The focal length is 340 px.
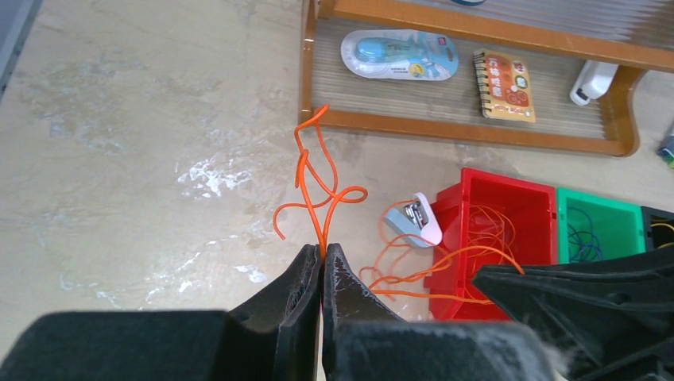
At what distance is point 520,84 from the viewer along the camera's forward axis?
1.575ft

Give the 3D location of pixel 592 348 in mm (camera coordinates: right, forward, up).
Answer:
(144, 194, -89)

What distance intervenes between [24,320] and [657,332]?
0.48 metres

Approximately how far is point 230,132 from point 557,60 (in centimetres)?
49.9

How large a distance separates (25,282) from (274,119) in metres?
0.30

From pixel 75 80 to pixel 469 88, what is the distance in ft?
1.61

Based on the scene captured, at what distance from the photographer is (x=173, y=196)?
1.215 ft

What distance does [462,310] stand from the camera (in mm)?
382

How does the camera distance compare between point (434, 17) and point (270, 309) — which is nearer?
point (270, 309)

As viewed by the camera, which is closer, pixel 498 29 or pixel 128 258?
pixel 498 29

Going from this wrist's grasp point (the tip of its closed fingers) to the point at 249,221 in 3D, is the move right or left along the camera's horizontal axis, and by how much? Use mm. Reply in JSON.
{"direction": "left", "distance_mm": 95}

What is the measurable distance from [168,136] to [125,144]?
4.5cm

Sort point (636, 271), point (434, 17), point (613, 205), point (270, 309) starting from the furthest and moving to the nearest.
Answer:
1. point (613, 205)
2. point (434, 17)
3. point (636, 271)
4. point (270, 309)

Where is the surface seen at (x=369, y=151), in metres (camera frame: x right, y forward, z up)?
(0.034, 0.435, 0.054)

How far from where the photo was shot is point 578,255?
45.7 cm

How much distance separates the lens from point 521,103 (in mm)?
470

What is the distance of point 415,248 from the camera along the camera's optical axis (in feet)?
1.37

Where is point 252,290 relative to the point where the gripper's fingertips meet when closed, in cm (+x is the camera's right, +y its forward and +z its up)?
(-8.9, 21.9, -7.9)

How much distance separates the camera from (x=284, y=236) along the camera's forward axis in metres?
0.39

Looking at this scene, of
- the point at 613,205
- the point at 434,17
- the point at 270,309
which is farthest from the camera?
the point at 613,205

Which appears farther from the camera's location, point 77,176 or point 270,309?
point 77,176

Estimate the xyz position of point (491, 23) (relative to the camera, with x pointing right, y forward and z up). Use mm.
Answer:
(140, 316, 159)

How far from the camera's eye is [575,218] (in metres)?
0.45

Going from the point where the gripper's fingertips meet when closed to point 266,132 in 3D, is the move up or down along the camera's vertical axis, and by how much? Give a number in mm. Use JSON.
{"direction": "up", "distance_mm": 99}

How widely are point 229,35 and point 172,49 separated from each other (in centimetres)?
7.1

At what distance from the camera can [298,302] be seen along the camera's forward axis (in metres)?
0.08

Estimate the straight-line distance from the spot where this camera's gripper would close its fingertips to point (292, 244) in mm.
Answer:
246
